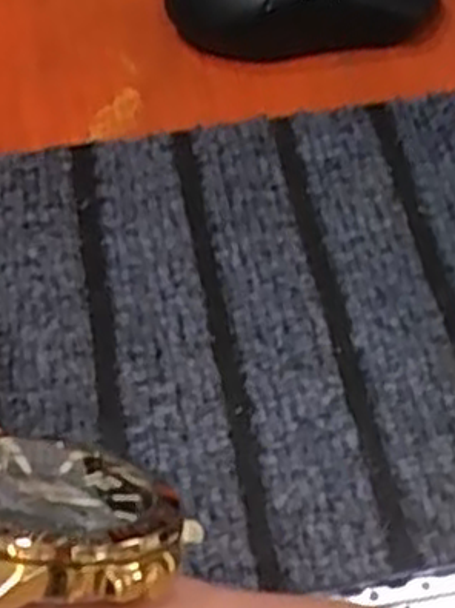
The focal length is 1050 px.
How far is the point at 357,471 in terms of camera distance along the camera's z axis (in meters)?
0.286

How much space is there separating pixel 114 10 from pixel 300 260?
0.518 ft

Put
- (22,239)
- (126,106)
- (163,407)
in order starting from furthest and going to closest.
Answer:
(126,106)
(22,239)
(163,407)

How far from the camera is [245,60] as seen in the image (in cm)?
41.5

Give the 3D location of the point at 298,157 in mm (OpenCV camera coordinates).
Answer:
(25, -52, 372)

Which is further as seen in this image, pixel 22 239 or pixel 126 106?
pixel 126 106

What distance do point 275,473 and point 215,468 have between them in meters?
0.017

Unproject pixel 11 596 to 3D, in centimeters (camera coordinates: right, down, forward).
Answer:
(-2.8, 3.7, 13.5)

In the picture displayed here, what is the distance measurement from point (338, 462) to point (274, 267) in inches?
3.01

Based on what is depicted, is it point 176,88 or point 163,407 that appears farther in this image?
point 176,88

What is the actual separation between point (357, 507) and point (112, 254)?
0.120 metres

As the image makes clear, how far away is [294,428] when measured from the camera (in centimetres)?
29.8

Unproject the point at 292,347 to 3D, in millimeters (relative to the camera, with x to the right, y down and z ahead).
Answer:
(20, 13, 316)

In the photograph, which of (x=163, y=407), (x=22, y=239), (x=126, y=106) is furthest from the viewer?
(x=126, y=106)

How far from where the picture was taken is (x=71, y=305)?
0.331m

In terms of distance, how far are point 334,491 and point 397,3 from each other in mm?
218

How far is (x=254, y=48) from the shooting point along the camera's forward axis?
1.345 feet

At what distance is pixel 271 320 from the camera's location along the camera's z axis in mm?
323

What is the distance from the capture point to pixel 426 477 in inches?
11.18

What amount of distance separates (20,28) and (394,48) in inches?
5.71

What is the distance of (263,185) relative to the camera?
361mm

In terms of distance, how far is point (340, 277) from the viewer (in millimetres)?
331

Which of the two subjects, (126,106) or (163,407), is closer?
(163,407)
